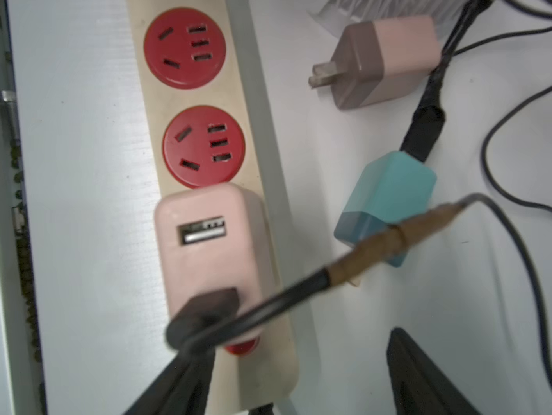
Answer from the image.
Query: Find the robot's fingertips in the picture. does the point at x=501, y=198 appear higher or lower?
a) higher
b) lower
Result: a) higher
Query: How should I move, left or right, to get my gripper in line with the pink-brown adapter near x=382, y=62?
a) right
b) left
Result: a) right
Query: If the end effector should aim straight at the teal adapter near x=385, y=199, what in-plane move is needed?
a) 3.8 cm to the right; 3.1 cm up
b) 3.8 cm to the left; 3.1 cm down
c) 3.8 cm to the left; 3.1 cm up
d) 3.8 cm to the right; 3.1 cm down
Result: a) 3.8 cm to the right; 3.1 cm up
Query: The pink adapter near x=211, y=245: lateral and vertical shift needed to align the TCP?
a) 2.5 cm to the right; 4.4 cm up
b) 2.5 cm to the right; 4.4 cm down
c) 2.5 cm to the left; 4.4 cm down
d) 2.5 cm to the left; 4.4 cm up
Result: d) 2.5 cm to the left; 4.4 cm up
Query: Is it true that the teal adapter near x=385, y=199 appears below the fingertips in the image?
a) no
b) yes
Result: a) no
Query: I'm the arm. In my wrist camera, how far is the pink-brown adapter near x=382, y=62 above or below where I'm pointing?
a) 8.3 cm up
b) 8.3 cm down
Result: a) 8.3 cm up
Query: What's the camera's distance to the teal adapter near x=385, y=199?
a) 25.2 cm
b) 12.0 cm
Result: b) 12.0 cm
